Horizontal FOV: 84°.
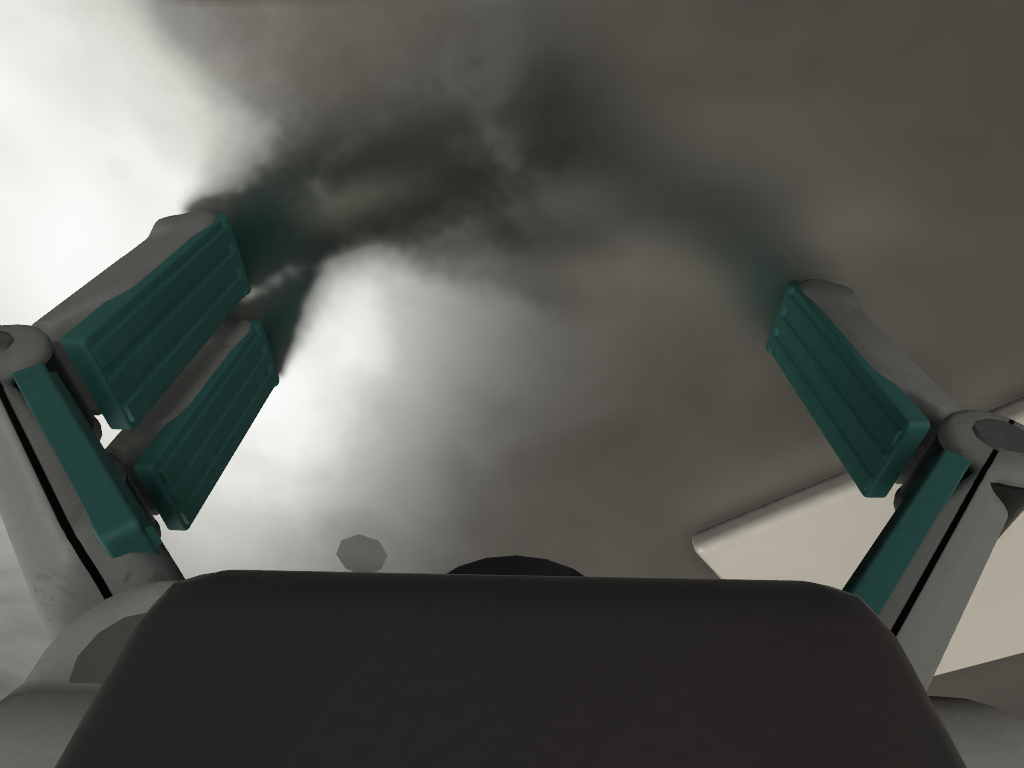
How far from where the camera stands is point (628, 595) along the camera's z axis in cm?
2.3

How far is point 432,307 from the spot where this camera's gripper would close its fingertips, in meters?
0.020

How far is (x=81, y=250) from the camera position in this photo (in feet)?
0.407

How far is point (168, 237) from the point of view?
106 mm

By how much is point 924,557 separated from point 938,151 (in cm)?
8.4

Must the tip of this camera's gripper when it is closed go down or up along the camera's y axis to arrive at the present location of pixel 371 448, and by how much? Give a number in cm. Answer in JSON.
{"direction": "down", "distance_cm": 3.6}

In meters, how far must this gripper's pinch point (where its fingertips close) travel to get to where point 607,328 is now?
0.022

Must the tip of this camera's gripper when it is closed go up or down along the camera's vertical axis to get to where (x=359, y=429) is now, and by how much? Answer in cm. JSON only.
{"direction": "down", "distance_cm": 3.0}

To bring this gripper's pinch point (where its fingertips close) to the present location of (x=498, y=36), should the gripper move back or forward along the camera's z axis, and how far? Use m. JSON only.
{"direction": "back", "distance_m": 0.033}

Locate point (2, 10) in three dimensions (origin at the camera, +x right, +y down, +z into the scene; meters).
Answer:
(-0.088, -0.064, 0.097)

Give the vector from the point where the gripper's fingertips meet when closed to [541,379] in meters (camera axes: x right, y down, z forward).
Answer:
(0.007, 0.016, 0.012)

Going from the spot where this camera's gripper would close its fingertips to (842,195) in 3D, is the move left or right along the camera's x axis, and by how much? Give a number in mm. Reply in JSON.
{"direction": "right", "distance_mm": 66}

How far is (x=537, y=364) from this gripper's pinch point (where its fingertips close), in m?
0.017

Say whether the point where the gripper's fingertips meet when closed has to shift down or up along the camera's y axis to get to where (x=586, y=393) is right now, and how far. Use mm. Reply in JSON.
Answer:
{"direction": "down", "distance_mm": 20}

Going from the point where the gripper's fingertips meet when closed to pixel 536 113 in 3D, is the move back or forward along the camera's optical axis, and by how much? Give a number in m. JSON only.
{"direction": "back", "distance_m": 0.026}

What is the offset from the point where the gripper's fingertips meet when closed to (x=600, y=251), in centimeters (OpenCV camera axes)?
(1.8, -1.1, -0.9)

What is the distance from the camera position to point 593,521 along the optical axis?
0.178 meters

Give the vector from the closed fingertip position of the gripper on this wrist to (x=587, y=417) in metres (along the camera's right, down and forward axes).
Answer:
(0.019, 0.027, 0.020)

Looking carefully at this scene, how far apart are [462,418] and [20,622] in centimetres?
20.9

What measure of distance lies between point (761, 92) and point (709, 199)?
0.020 meters
